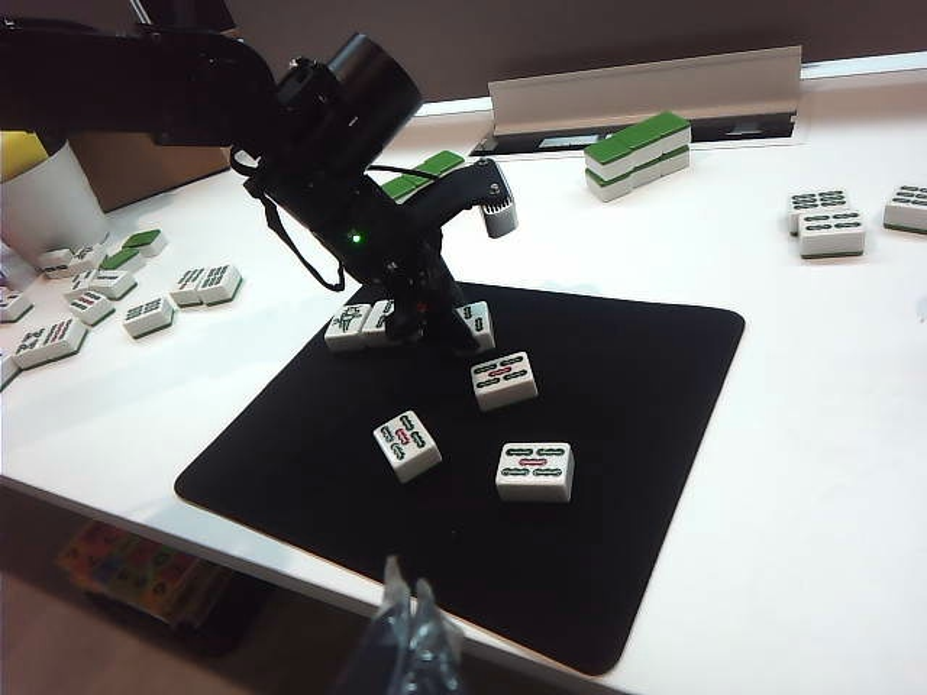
Hey, how wide's the white tile at pixel x=410, y=449?
3.2 centimeters.

